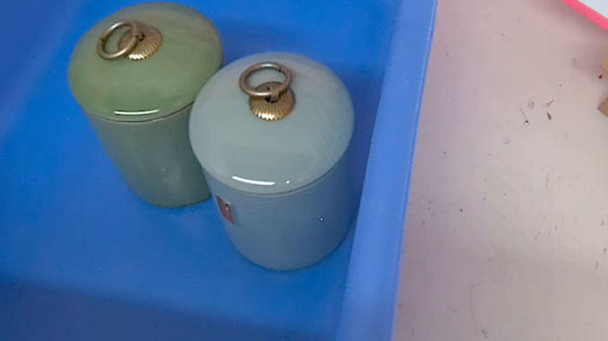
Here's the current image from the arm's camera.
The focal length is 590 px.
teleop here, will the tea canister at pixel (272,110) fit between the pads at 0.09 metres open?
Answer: yep
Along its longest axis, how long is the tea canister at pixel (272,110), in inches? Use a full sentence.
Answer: The overall length of the tea canister at pixel (272,110) works out to 4.3 inches.
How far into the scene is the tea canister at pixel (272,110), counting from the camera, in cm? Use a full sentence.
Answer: The z-distance from the camera to the tea canister at pixel (272,110) is 27.8 centimetres.
